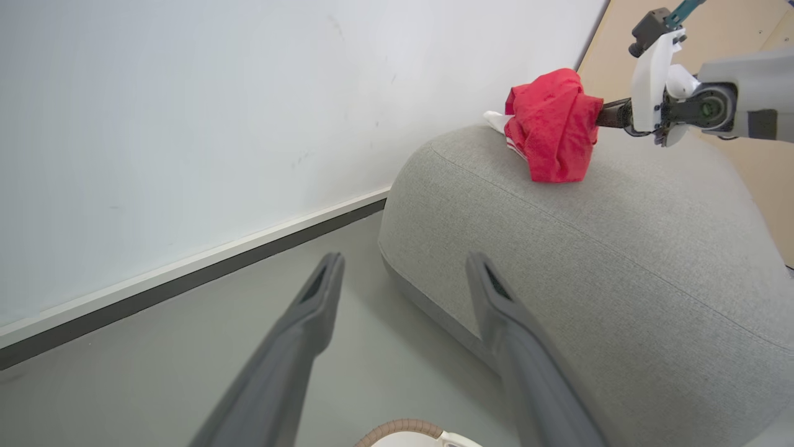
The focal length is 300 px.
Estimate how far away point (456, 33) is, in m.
0.694
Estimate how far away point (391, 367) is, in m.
0.514
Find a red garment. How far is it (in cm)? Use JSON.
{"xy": [553, 129], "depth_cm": 36.1}
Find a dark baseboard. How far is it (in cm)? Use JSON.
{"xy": [95, 320], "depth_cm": 43.8}
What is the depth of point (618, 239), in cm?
34.2
